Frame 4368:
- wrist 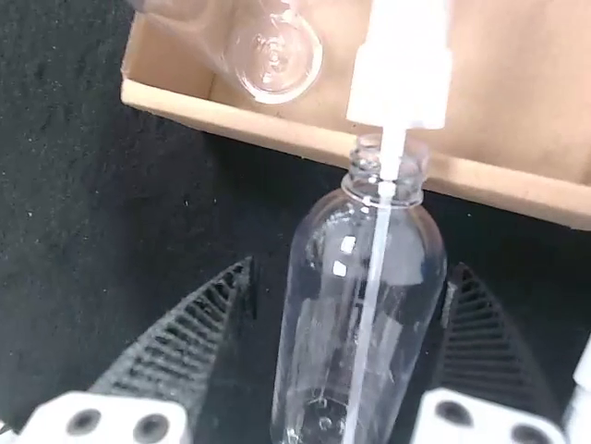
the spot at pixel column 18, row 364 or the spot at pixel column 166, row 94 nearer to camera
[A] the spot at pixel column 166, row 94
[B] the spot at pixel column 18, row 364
[A]
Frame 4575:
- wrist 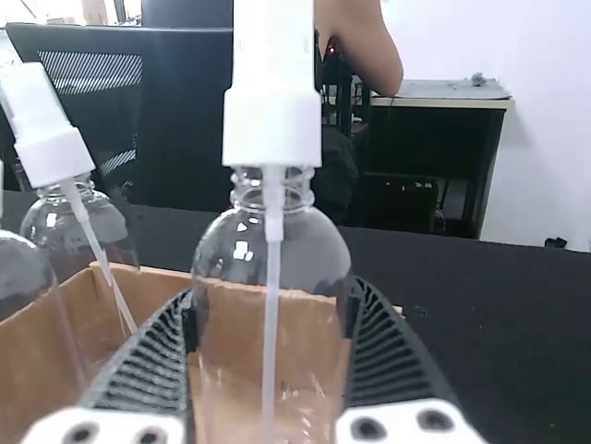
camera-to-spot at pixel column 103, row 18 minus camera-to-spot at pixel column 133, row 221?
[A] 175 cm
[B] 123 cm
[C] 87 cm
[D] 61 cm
[A]
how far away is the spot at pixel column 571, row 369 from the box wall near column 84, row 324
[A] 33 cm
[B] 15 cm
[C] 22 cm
[C]
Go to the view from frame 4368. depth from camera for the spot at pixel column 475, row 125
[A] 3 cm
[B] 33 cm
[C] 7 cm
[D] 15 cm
[D]
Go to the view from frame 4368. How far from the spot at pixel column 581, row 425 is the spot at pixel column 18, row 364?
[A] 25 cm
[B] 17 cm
[A]
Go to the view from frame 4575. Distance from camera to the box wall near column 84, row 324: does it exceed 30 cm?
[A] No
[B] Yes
[A]
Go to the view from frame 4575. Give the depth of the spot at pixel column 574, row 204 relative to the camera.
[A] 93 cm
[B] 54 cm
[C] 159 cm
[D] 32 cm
[C]
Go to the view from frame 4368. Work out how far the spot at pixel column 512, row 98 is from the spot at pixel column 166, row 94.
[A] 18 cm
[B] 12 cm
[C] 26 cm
[B]
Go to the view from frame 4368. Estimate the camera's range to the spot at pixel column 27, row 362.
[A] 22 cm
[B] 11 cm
[A]
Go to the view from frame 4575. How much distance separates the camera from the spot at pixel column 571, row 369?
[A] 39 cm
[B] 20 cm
[B]
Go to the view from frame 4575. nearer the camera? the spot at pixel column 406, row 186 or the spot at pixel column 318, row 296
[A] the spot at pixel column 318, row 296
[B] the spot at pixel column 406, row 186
[A]
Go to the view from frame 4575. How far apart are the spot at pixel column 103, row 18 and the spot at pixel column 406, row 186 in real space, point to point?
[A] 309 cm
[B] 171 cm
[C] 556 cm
[B]
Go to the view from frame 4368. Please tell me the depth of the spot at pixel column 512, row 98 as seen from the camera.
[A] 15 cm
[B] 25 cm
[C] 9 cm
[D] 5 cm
[A]
